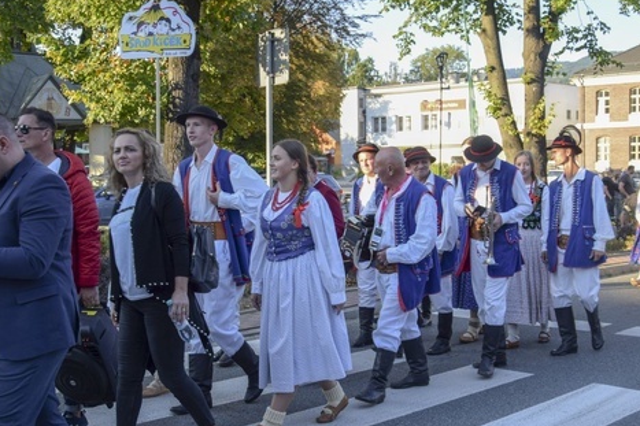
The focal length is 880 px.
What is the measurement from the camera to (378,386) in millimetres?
6225

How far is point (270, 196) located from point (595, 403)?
9.17 ft

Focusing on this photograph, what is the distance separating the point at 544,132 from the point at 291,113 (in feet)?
37.3

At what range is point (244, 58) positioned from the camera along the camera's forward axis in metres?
26.0

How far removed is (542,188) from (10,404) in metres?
6.45

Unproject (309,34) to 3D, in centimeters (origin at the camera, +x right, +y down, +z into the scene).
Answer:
(-37, -608, 3001)

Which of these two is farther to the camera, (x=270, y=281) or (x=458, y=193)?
(x=458, y=193)

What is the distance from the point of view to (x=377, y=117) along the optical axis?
7764 centimetres

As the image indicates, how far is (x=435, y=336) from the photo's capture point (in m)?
9.13

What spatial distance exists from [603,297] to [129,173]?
343 inches

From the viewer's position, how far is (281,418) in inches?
212

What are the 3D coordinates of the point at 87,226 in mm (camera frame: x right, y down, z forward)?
(-1392, 82, 5224)

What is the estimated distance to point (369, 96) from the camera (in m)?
76.4

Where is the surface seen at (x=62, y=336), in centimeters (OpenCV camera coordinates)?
(-110, 53, 372)

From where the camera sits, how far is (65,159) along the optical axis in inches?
213

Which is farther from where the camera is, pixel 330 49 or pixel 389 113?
pixel 389 113

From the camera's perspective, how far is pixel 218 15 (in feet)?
55.8

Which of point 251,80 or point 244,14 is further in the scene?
point 251,80

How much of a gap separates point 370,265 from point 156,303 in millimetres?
2222

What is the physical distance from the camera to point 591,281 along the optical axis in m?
8.30

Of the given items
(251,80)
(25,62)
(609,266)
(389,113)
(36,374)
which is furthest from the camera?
(389,113)

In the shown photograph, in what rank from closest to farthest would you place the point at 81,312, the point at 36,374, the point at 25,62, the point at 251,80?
the point at 36,374, the point at 81,312, the point at 251,80, the point at 25,62

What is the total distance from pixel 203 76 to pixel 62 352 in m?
22.3
